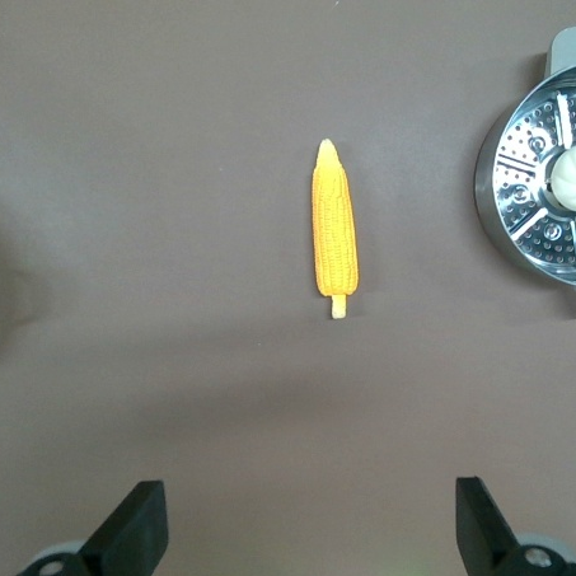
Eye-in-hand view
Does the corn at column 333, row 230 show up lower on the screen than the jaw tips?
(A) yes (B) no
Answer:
B
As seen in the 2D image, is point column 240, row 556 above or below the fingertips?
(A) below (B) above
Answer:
A
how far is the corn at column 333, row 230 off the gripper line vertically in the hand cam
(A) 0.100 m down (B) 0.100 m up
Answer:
B
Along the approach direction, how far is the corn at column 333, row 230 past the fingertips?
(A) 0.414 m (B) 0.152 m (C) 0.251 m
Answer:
A
